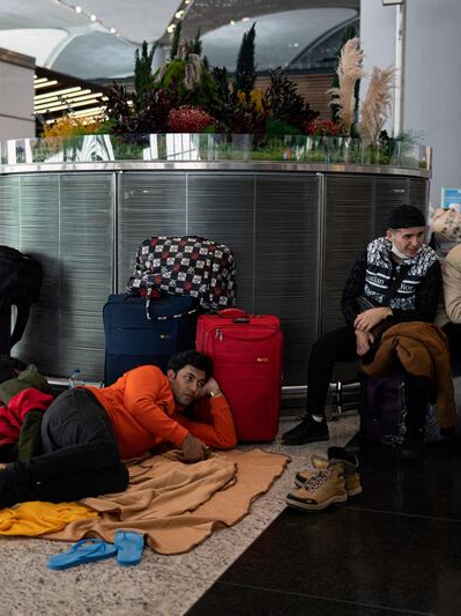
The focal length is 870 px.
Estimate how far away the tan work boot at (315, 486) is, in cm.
382.8
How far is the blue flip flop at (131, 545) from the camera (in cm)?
328.9
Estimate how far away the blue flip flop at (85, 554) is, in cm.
322.7
